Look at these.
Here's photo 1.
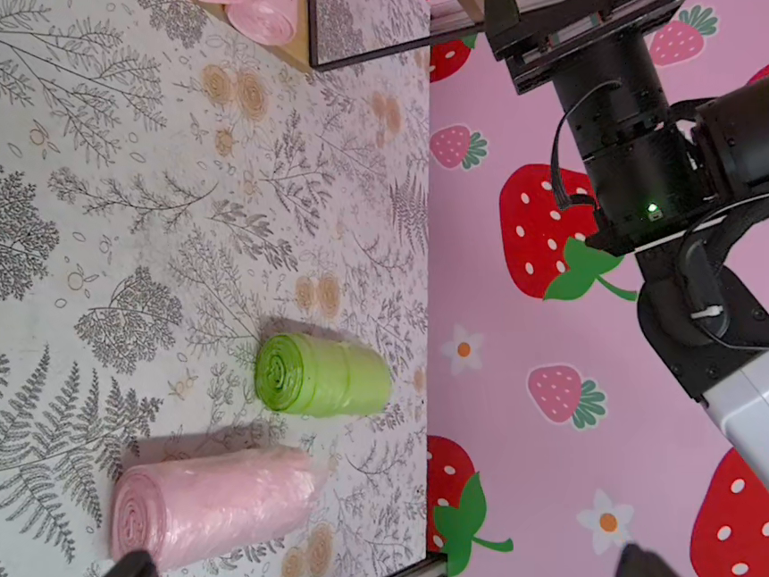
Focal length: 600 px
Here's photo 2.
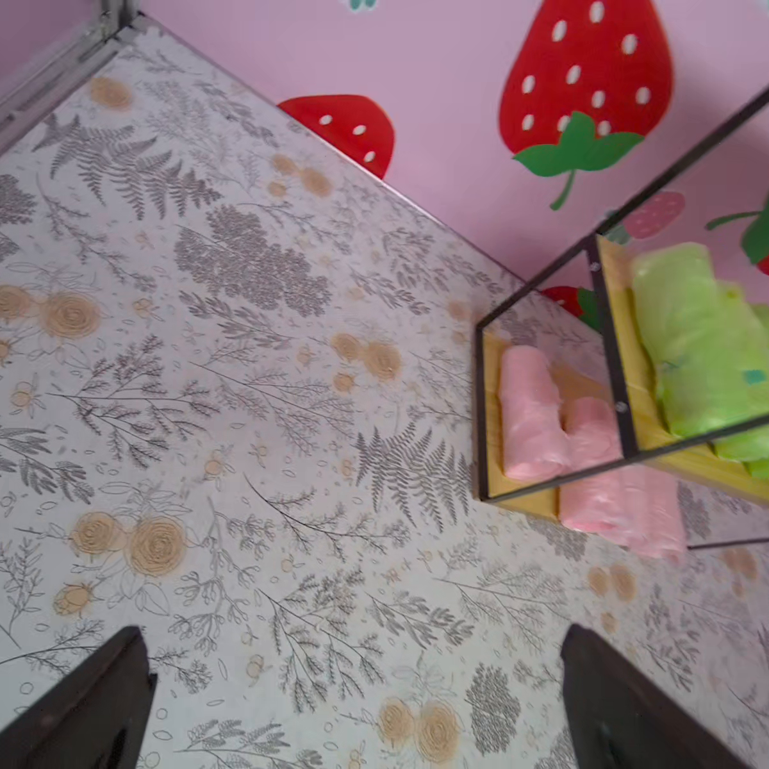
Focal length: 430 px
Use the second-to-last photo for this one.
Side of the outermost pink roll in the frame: left.
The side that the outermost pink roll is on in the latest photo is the right.
